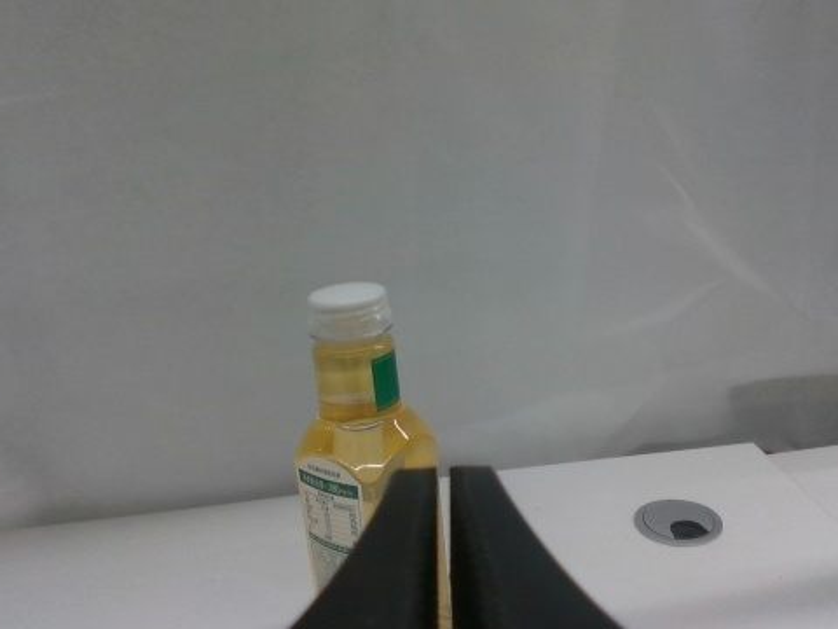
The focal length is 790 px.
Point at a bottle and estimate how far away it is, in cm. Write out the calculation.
Location: (370, 439)
Edge pixels: (302, 441), (423, 421)
Span in pixels = √((423 − 302)² + (441 − 421)²) = 123 px
Actual span ≈ 5.9 cm
Distance from the camera = focal length × actual span ÷ span in pixels = 790 × 5.9 ÷ 123 = 37.9 cm
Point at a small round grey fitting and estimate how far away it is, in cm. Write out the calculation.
Location: (676, 523)
Edge pixels: (634, 523), (721, 523)
Span in pixels = 721 − 634 = 87 px
Actual span ≈ 5.6 cm
Distance from the camera = focal length × actual span ÷ span in pixels = 790 × 5.6 ÷ 87 = 50.9 cm
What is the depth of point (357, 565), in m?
0.086
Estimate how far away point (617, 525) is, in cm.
52.6
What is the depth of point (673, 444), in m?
0.666
